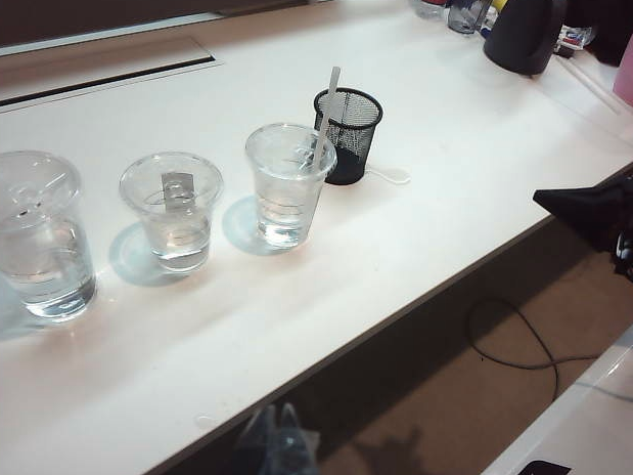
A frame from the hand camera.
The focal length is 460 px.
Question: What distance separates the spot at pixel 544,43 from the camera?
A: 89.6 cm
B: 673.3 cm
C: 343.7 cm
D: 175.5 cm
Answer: A

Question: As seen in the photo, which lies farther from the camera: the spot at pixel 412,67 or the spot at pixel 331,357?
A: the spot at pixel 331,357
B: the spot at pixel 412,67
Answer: B

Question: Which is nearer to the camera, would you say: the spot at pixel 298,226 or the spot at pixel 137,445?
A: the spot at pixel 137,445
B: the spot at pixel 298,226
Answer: A

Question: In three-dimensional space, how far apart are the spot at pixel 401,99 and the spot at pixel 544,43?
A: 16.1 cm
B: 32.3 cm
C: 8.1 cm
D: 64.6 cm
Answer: B

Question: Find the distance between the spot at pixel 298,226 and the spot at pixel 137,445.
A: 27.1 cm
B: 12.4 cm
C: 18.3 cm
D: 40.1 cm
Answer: A

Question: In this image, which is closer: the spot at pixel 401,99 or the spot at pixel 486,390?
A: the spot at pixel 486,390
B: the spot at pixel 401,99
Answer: B

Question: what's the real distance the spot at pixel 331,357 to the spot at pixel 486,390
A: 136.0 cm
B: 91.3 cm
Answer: B

